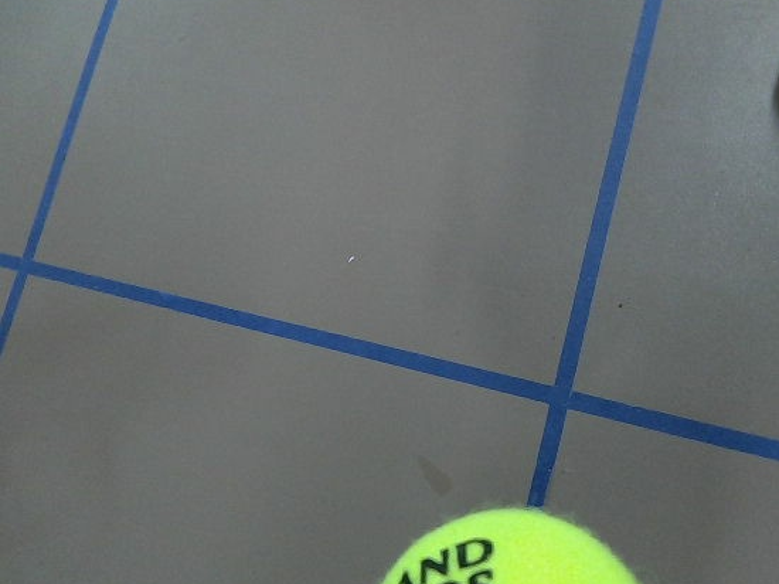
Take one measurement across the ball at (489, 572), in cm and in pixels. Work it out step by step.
Physical size ≈ 5.8 cm
Endpoints: (388, 572), (629, 572)
Apparent size = 629 - 388 = 241 px
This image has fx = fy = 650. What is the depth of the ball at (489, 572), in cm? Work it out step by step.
Distance = focal length * physical size / apparent size = 650 * 5.8 / 241 = 15.6 cm
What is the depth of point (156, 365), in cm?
43.1
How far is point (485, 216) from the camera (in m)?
0.394
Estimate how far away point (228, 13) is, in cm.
47.1
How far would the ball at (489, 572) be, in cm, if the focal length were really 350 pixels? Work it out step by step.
Distance = focal length * physical size / apparent size = 350 * 5.8 / 241 = 8.4 cm
